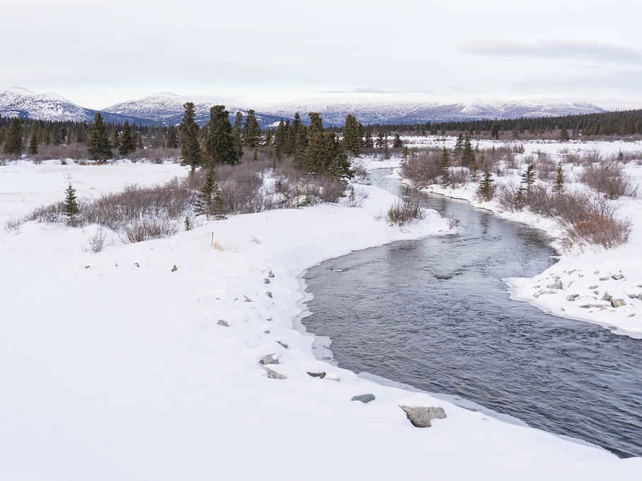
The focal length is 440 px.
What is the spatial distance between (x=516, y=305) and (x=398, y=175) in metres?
53.3

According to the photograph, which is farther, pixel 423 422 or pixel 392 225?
pixel 392 225

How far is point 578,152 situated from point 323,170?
4348 cm

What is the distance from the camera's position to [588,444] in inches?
278

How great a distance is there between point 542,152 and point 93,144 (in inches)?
2516

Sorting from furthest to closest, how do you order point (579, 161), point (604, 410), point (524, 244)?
point (579, 161) > point (524, 244) > point (604, 410)

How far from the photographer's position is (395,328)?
11988mm

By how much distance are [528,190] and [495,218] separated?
4019 millimetres

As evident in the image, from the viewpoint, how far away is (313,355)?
10.1 metres

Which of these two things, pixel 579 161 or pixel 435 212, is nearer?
pixel 435 212

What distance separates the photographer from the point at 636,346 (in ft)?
35.3

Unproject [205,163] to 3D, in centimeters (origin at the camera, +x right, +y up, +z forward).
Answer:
(-1159, 770, 4354)

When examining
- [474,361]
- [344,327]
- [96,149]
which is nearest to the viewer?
[474,361]

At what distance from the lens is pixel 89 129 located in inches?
2700

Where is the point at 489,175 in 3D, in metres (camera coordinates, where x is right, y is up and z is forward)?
(15.31, 5.97, 40.52)

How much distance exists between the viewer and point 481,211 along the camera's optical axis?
3565cm

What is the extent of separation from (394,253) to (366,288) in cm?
585

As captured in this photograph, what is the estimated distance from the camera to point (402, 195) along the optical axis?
41842 millimetres

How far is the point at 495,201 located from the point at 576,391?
30971mm

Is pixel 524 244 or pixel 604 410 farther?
pixel 524 244

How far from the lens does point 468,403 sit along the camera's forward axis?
821 cm

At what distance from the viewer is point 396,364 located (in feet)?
32.3

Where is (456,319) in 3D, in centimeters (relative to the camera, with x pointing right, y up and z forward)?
(383, -224, 1258)
